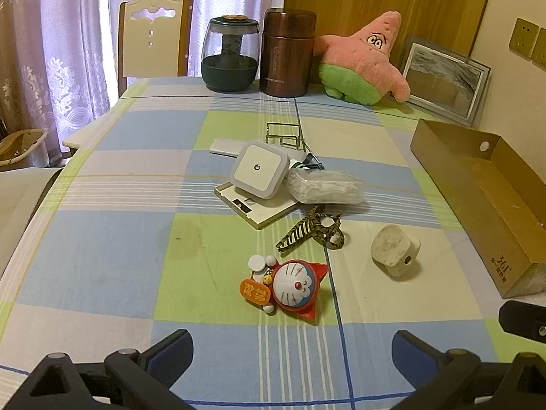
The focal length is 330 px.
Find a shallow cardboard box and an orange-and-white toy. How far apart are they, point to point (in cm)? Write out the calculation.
Shallow cardboard box: at (532, 247), depth ≈ 41.3 cm
Orange-and-white toy: at (288, 285), depth ≈ 27.7 cm
Difference across the image ≈ 38.7 cm
Depth difference = 41.3 - 27.7 = 13.6 cm
Total distance = √(difference across the image² + depth difference²) = √(38.7² + 13.6²) = 41.0 cm
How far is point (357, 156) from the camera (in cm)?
50.6
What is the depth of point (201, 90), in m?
0.625
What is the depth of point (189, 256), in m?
0.332
